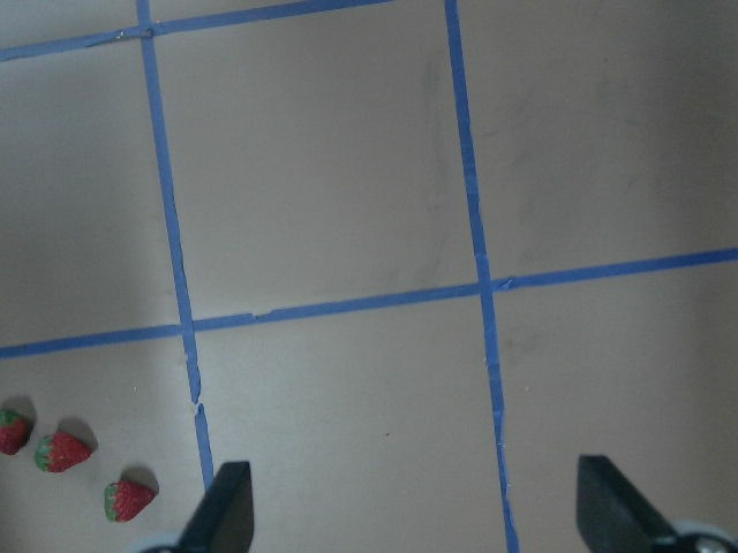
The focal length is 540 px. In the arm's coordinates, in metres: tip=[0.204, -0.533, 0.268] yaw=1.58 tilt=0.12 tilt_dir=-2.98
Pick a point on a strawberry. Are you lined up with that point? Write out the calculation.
Strawberry: at (60, 449)
Going straight down, the gripper lands at: (396, 354)
Offset right in the picture ≈ -0.267 m
Offset up in the picture ≈ -0.068 m
Picture right, in the arm's axes = (cos(yaw), sin(yaw)) = (cos(1.58), sin(1.58)) = (-0.009, 1.000)
Picture up, in the arm's axes = (-sin(yaw), cos(yaw)) = (-1.000, -0.009)
Move = offset right * picture right + offset up * picture up = -0.267 * (-0.009, 1.000) + (-0.068) * (-1.000, -0.009) = (0.070, -0.266) m
Target = tip + move = (0.204, -0.533) + (0.070, -0.266) = (0.274, -0.799) m
Distance to move = sqrt(0.070^2 + (-0.266)^2) = 0.275 m
Lined up (within 0.02 m)? 0.275 >= 0.02, so no
